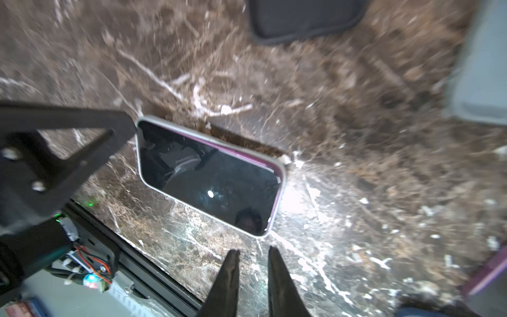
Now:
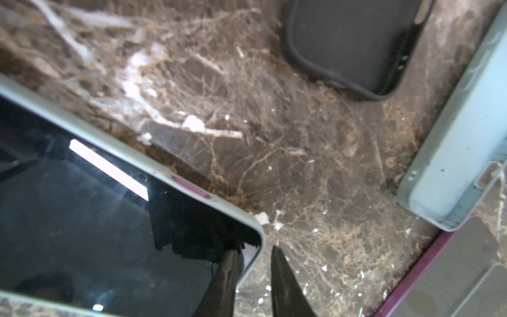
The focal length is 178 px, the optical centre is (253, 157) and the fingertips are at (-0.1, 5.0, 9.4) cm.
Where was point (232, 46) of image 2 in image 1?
[230, 57]
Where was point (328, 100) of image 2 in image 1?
[307, 51]
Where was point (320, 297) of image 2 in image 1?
[370, 231]
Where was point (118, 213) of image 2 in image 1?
[207, 166]
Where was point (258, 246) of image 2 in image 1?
[280, 177]
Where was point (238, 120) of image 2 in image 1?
[246, 97]
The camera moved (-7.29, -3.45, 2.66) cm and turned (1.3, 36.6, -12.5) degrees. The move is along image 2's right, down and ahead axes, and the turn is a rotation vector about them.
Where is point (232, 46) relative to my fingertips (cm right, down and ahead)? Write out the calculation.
In image 1: (230, 57)
Lens distortion: small
Without the rotation = (230, 57) rotated by (-1.3, -36.6, 12.5) degrees = (119, 14)
Parallax in x = 119 - 232 = -113 px
Pixels from centre = 119 - 253 = -134 px
Depth = (focal length * move right - pixels from centre * move ahead) / parallax = (178 * (-7.29) - (-134) * 2.66) / (-113) = (-1297.62 - (-356.44)) / (-113) = -941.18 / (-113) = 8.3 cm
Right of the camera: about -1.0 cm
Down from the camera: about -4.9 cm
From the fingertips = (right, down, depth) - fingertips = (-1.0, -4.9, 8.3) - (-0.1, 5.0, 9.4) = (-0.9, -9.9, -1.1) cm
Between the fingers? no
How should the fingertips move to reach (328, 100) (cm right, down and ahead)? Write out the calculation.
In image 1: (307, 51)
Lens distortion: small
Without the rotation = (307, 51) rotated by (-1.3, -36.6, 12.5) degrees = (212, 60)
Parallax in x = 212 - 328 = -116 px
Pixels from centre = 212 - 253 = -41 px
Depth = (focal length * move right - pixels from centre * move ahead) / parallax = (178 * (-7.29) - (-41) * 2.66) / (-116) = (-1297.62 - (-109.06)) / (-116) = -1188.56 / (-116) = 10.2 cm
Right of the camera: about 4.3 cm
Down from the camera: about -3.1 cm
From the fingertips = (right, down, depth) - fingertips = (4.3, -3.1, 10.2) - (-0.1, 5.0, 9.4) = (4.4, -8.1, 0.8) cm
Between the fingers? no
